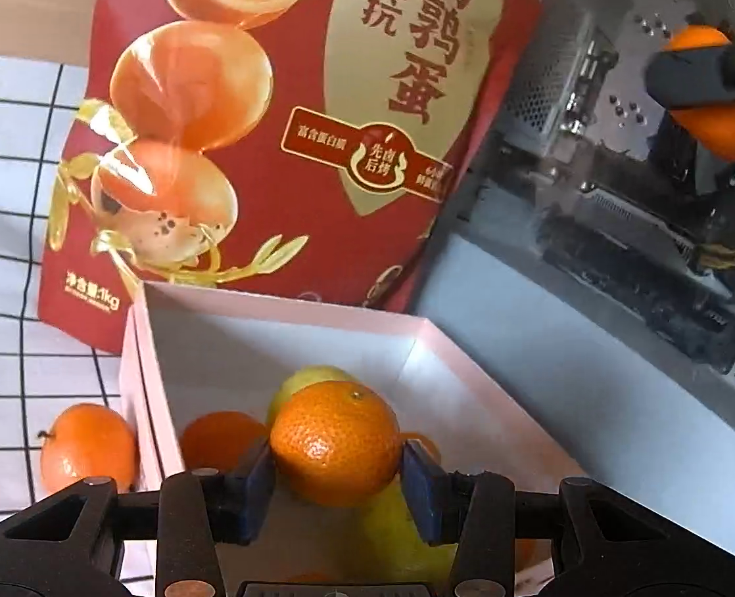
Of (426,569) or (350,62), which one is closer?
(426,569)

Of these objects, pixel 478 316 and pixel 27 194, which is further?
pixel 478 316

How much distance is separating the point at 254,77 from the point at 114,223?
0.365ft

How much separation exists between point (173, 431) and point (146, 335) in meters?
0.062

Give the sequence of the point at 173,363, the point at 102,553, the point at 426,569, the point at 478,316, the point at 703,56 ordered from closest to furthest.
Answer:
the point at 102,553
the point at 703,56
the point at 426,569
the point at 173,363
the point at 478,316

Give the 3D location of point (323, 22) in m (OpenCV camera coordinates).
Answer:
(-0.021, -0.150, 0.236)

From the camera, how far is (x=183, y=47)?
0.714 feet

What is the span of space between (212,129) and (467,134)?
0.167 m

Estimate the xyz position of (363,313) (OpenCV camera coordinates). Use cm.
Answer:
(-0.2, 0.9, 31.2)

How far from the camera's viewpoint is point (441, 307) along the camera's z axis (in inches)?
15.25

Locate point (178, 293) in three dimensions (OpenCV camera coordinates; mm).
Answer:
(-98, -4, 244)

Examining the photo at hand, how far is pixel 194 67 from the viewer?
0.223 metres

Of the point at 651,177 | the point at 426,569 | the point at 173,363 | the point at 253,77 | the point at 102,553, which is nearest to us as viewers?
the point at 102,553

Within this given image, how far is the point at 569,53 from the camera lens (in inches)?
12.97

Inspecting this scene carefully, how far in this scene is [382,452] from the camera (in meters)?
0.130

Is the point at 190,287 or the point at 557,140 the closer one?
the point at 190,287

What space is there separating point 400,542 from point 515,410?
128 millimetres

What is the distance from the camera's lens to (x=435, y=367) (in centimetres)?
33.0

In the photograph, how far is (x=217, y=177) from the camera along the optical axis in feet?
0.812

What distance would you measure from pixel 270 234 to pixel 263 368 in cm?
8.1

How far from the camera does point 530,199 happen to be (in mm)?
398

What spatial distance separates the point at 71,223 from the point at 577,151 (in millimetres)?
356

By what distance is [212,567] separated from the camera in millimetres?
62
